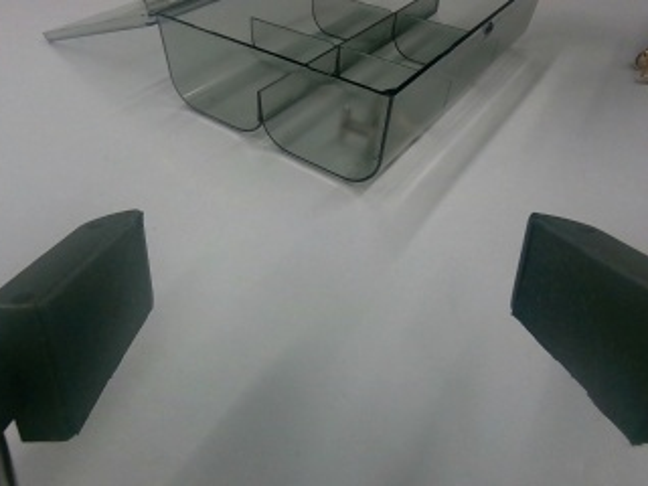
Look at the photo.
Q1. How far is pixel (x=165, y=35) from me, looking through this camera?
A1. 7.8 in

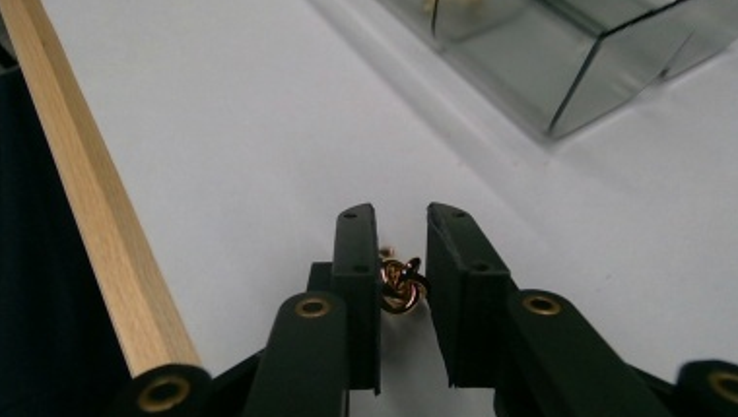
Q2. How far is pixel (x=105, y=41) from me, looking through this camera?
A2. 6.7 in

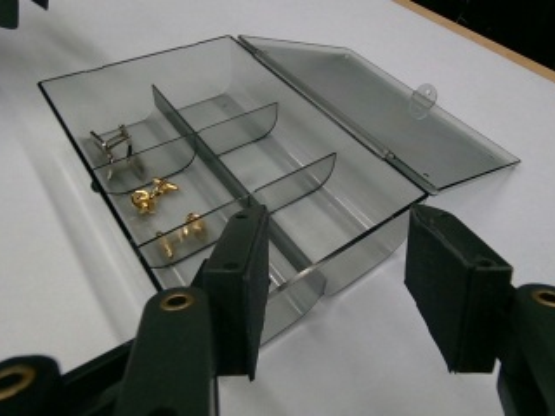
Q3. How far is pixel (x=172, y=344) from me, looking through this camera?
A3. 2.3 in

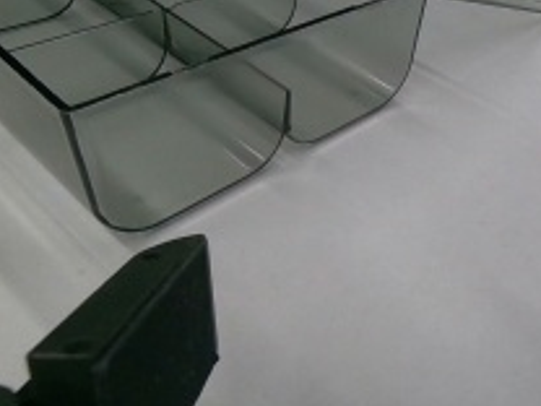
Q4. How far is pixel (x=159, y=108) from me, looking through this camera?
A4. 5.4 in

